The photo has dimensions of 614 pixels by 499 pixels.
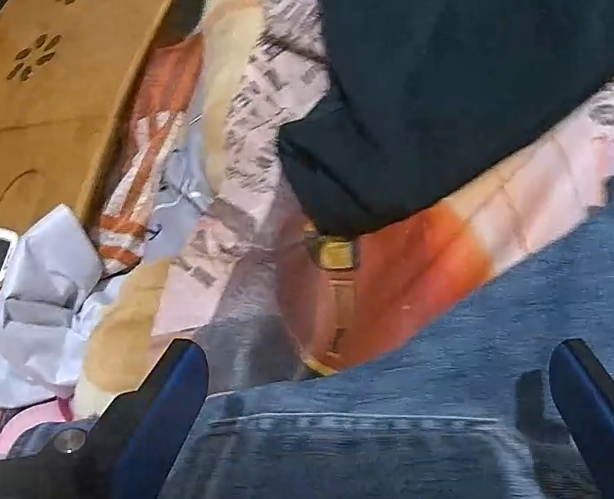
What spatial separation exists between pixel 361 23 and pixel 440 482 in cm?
29.9

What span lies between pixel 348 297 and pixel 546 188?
0.384 feet

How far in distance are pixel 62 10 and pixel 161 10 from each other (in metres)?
0.169

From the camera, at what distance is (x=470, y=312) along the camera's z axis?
0.144 m

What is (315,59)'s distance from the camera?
33.0 cm

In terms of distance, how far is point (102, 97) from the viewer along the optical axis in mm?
384

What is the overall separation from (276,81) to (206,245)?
5.43 inches

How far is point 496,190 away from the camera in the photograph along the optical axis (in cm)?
20.1

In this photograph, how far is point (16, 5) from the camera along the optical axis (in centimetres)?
51.2

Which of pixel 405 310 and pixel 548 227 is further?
pixel 405 310

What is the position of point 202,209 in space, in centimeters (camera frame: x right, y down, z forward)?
(-7.5, -2.8, 32.5)

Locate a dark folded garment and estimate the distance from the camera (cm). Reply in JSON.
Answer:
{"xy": [468, 50], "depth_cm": 25.1}

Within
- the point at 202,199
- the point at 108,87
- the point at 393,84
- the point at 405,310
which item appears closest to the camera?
the point at 405,310

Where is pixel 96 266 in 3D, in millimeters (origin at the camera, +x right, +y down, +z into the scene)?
(-164, 15, 333)

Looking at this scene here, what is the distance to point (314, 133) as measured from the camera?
265 millimetres

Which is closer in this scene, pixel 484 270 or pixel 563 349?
pixel 563 349

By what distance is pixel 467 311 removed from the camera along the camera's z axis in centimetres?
14.5

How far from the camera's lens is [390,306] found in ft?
0.693

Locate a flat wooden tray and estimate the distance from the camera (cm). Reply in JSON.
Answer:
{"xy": [38, 88], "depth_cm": 40.7}
